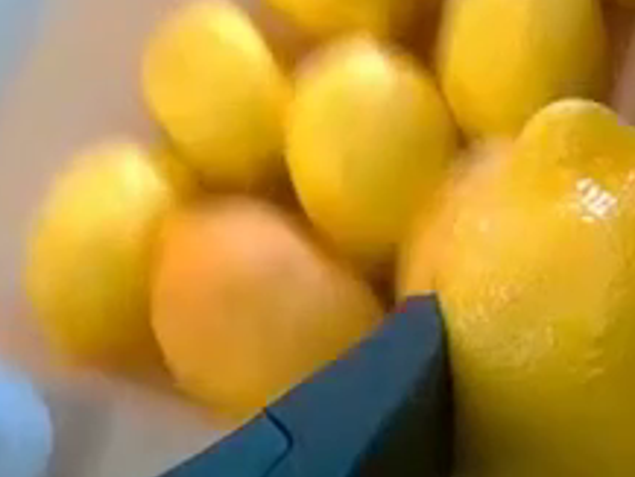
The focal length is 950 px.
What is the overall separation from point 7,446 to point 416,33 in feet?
0.62

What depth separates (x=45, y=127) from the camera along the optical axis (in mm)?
315

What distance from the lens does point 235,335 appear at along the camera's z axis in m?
0.26

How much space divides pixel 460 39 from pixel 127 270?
116mm

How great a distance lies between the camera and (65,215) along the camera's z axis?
0.30 metres

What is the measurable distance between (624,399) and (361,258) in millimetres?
181

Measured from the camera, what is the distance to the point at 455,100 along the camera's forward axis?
0.28 m

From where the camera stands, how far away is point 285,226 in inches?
10.96

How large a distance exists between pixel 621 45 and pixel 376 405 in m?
0.24

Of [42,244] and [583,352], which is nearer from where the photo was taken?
[583,352]

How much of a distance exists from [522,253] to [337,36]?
0.713 ft

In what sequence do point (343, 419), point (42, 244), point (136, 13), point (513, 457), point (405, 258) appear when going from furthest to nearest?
point (136, 13) → point (42, 244) → point (405, 258) → point (513, 457) → point (343, 419)

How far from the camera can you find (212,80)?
0.30 metres

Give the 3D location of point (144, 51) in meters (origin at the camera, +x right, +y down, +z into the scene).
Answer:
(-0.054, -0.062, 0.332)

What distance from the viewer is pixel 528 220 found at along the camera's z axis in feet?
0.34

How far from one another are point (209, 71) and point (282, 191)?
44 millimetres

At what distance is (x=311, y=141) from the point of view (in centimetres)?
27.9

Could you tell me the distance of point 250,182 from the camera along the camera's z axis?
0.30m

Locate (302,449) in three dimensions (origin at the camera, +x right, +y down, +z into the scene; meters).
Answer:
(-0.001, 0.016, 0.074)

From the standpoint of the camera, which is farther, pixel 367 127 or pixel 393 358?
pixel 367 127

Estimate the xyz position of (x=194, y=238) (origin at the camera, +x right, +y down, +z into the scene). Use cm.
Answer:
(-3.2, 0.0, 28.2)

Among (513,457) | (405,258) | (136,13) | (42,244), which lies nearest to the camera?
(513,457)
